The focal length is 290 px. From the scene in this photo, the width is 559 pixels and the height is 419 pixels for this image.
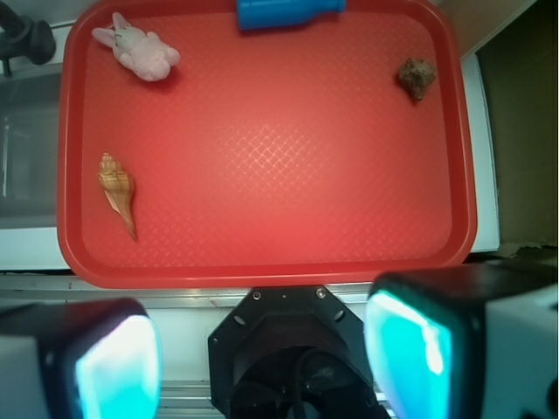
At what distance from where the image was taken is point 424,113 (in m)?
0.294

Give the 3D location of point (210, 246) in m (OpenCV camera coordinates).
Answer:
(-0.054, 0.033, 0.286)

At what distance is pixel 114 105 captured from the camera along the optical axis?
0.963 ft

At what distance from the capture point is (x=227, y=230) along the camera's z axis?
287 millimetres

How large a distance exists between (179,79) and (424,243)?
303 millimetres

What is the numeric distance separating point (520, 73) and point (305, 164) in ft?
0.759

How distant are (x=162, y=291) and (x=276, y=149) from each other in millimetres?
184

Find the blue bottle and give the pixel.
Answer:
(288, 11)

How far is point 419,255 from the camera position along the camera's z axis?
28.7 cm

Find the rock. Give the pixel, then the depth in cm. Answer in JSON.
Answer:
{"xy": [418, 77], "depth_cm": 28.0}

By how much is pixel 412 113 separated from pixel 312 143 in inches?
4.41

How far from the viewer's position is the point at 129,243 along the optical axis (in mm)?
286

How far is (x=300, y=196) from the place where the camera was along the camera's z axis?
0.946 ft

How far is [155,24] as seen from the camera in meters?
0.298

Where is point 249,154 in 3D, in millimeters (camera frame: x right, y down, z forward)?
(-16, -60, 291)

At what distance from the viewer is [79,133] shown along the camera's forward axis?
291 mm
